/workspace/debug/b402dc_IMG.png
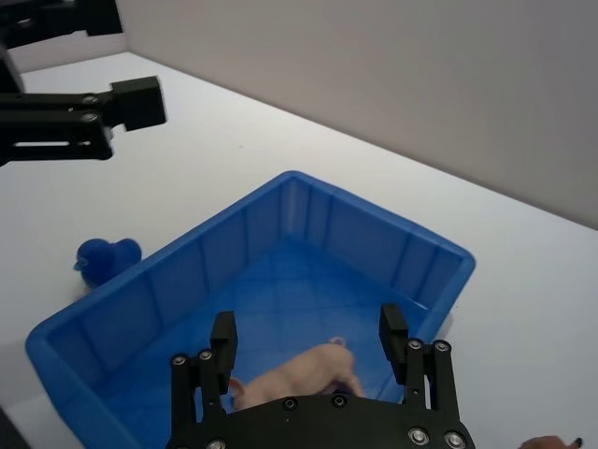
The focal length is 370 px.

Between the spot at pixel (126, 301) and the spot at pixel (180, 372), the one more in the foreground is the spot at pixel (180, 372).
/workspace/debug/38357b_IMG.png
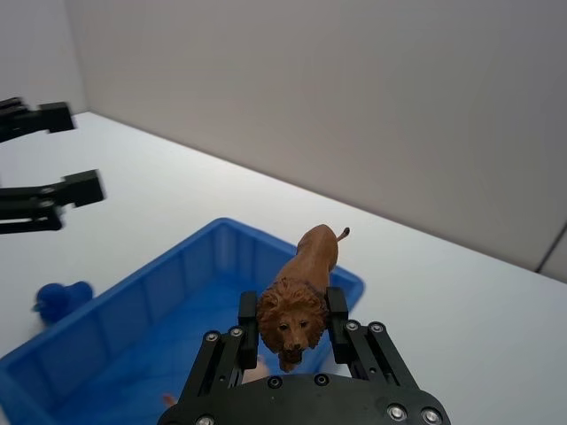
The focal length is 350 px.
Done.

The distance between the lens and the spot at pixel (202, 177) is 0.612 m.
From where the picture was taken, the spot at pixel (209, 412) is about 0.101 m away.
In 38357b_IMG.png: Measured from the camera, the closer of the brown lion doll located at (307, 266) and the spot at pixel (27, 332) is the brown lion doll located at (307, 266).
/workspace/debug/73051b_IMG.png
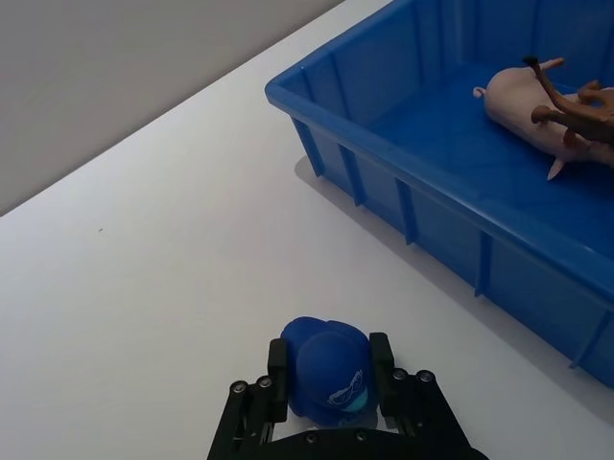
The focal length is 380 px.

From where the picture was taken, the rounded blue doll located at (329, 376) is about 0.150 m away.
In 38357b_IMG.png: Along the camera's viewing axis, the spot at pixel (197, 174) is 0.620 m out.
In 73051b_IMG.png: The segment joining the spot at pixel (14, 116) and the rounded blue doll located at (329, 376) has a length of 0.402 m.
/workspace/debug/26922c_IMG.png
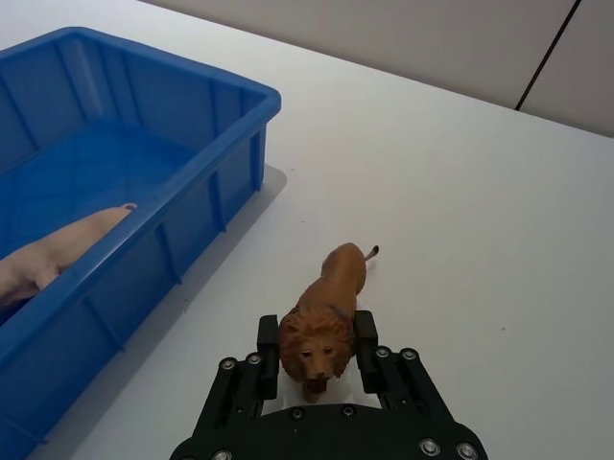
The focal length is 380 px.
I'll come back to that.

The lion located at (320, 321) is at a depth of 0.156 m.
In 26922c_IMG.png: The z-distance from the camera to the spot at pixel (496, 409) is 0.194 m.
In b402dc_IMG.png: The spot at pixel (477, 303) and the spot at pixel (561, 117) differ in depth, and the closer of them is the spot at pixel (477, 303).
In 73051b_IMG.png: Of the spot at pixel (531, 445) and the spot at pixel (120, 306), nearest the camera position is the spot at pixel (531, 445).
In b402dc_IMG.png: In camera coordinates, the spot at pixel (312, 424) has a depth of 0.104 m.
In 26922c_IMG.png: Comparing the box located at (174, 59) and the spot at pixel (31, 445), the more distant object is the box located at (174, 59).
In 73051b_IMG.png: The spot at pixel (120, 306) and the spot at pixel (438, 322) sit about 0.203 m from each other.
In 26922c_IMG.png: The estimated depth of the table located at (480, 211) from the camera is 0.295 m.
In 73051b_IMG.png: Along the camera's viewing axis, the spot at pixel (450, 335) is 0.174 m out.
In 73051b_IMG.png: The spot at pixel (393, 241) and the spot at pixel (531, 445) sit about 0.112 m from each other.
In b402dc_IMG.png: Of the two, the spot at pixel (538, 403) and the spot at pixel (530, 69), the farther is the spot at pixel (530, 69).
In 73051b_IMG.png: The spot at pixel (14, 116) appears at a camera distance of 0.366 m.
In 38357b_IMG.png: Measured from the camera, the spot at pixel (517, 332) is 0.380 m away.
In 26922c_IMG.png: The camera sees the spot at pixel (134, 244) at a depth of 0.159 m.
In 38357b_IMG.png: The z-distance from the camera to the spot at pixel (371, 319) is 0.379 m.
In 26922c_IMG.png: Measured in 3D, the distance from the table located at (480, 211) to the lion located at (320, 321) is 0.198 m.
